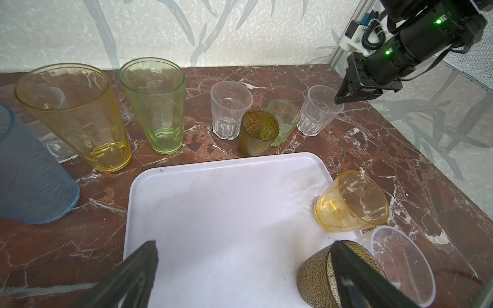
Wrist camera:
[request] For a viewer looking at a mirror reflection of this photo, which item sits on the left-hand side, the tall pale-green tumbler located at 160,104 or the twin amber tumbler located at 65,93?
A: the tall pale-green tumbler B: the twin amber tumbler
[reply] A
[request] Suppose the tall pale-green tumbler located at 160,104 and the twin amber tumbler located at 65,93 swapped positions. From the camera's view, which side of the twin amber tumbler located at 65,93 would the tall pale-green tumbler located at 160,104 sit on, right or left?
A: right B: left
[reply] B
